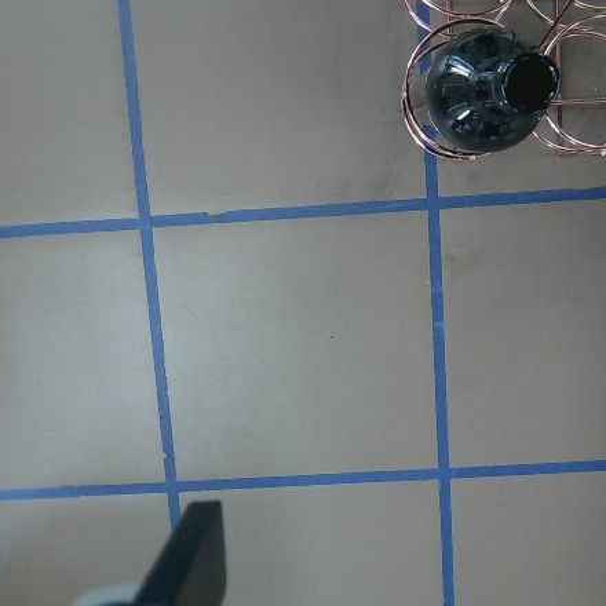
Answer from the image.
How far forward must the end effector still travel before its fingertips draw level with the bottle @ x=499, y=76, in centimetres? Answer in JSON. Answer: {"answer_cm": 13.8}
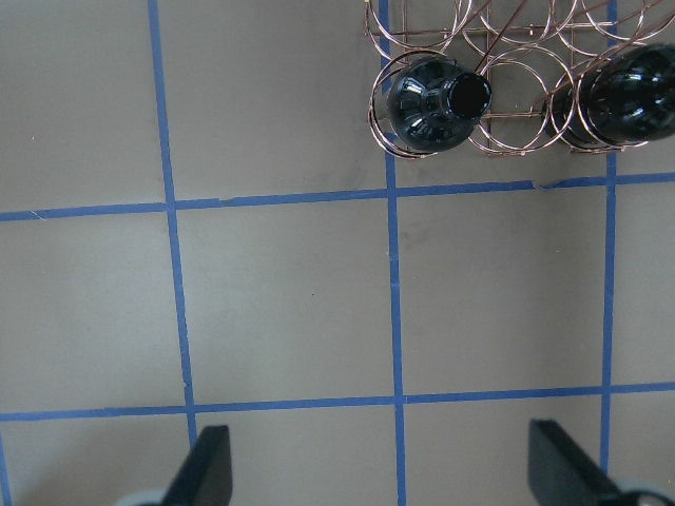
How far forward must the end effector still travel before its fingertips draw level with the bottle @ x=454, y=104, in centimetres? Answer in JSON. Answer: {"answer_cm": 13.3}
